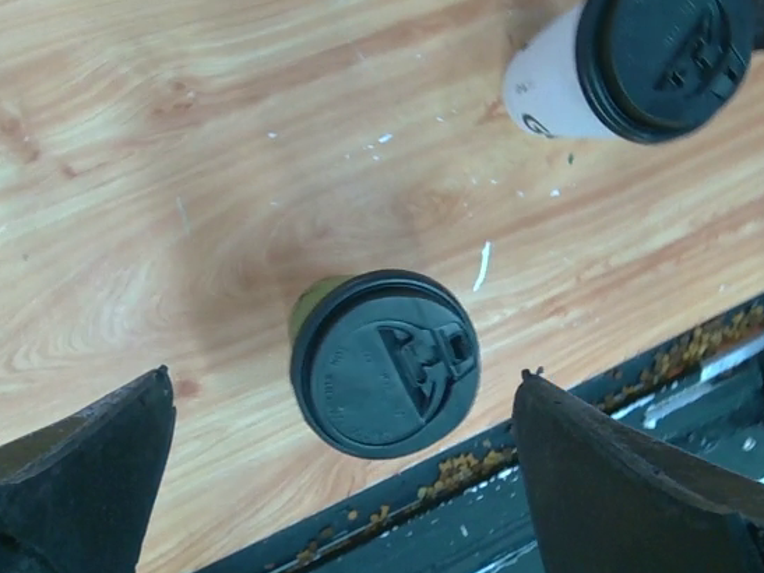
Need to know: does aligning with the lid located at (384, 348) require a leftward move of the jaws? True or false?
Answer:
False
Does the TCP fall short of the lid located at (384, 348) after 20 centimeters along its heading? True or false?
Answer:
False
